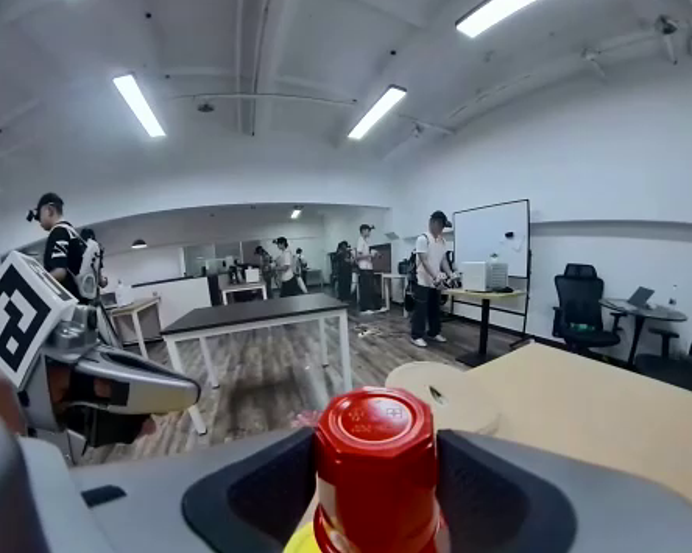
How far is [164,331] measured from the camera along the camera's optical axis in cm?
123.4

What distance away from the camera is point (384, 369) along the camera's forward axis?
2.090 metres

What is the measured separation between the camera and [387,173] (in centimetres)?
478.8

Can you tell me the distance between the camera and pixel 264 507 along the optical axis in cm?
5.7

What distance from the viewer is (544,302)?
2114mm

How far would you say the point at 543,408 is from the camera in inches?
12.46

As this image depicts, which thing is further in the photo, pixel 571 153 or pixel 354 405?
pixel 571 153

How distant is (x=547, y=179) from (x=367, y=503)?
124.24 inches

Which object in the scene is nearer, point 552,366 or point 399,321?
point 552,366

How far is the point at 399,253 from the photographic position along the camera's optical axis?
15.974 ft

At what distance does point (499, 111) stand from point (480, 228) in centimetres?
163.4

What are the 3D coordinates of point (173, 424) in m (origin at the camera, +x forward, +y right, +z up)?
(1.363, -1.334, -1.034)

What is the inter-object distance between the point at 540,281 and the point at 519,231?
626mm

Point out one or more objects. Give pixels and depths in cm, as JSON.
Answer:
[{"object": "upturned red cup", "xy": [376, 472], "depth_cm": 6.7}]

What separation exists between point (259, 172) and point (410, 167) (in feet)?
9.073

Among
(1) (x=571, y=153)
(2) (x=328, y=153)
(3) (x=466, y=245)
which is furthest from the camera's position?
(2) (x=328, y=153)

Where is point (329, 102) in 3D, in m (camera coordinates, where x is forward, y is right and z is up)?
(2.692, -0.248, 2.179)

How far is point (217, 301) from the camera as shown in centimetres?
386.5
